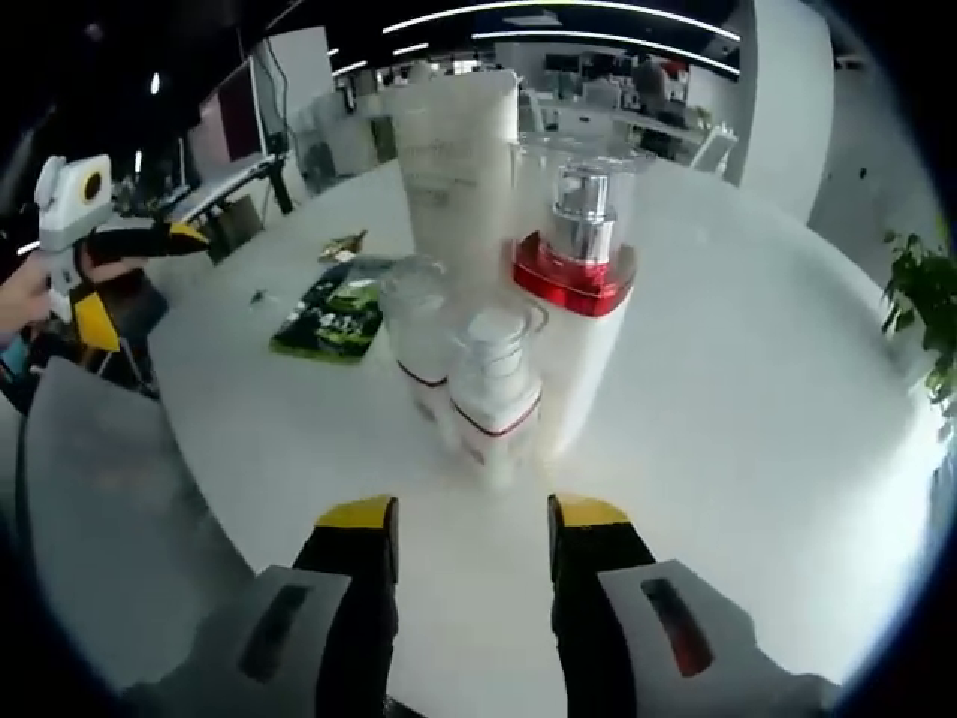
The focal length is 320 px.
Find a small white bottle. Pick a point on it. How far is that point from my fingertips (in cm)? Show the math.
Where the fingertips would meet: at (500, 489), depth ≈ 12.8 cm
Small white bottle: at (494, 382), depth ≈ 10.0 cm
Ahead = object depth − fingertip depth = 10.0 − 12.8 = -2.8 cm
Right of the fingertips ≈ -0.5 cm
Down from the fingertips ≈ -4.8 cm
Total distance = √(ahead² + right² + down²) = √((-2.8)² + (-0.5)² + (-4.8)²) = 5.6 cm
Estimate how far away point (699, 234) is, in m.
0.37
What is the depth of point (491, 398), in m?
0.10
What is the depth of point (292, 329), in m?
0.28
